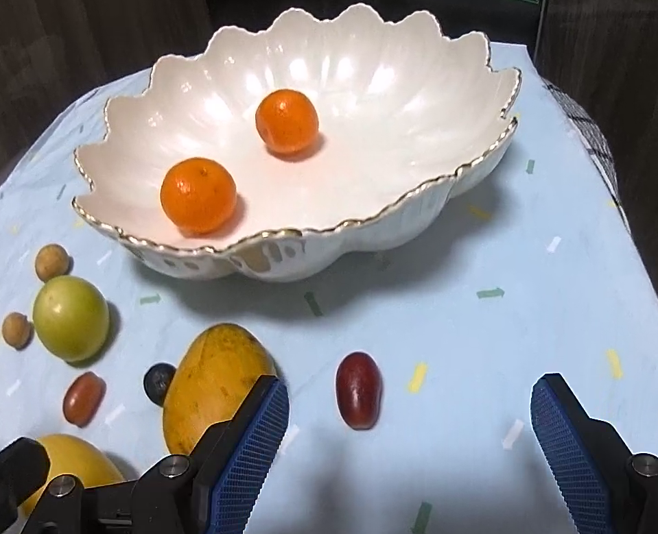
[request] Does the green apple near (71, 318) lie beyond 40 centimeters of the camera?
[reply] No.
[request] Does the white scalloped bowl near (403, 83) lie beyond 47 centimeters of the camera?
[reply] No.
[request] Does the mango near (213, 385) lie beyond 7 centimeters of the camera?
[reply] Yes.
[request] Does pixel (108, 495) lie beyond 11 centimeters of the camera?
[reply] No.
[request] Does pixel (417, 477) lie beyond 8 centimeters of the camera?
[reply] Yes.
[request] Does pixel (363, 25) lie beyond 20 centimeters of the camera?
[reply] Yes.
